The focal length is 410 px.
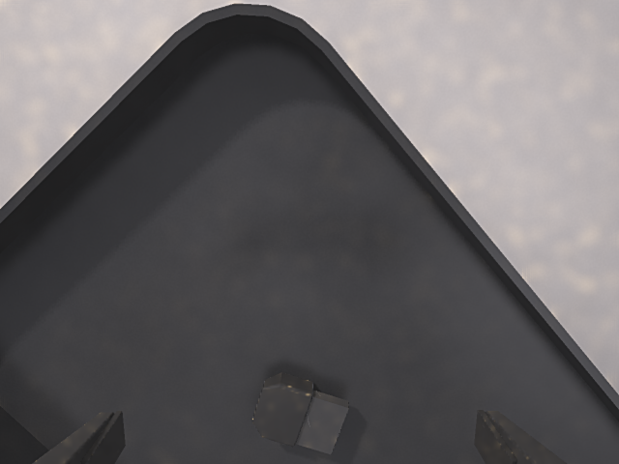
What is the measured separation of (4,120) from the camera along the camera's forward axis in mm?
169

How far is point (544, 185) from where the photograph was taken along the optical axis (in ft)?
0.554

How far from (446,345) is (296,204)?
8.9 centimetres

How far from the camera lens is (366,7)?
158 millimetres

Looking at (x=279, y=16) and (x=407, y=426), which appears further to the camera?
(x=407, y=426)

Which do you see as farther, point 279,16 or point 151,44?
point 151,44

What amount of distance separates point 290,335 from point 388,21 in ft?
0.439

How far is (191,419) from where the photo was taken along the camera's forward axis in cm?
18.9

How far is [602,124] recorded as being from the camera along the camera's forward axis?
0.164m

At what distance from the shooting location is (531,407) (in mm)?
184

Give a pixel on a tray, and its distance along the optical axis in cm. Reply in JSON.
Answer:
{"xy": [268, 272], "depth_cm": 17.5}

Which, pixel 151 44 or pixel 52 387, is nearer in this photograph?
pixel 151 44

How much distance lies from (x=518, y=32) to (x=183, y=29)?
0.408 feet

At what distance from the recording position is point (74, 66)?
6.46 inches

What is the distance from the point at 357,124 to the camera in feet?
0.535

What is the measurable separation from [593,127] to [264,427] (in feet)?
0.599

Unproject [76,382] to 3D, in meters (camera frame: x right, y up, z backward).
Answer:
(-0.105, -0.068, -0.187)

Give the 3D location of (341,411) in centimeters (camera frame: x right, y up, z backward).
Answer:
(1.4, -7.6, -17.5)
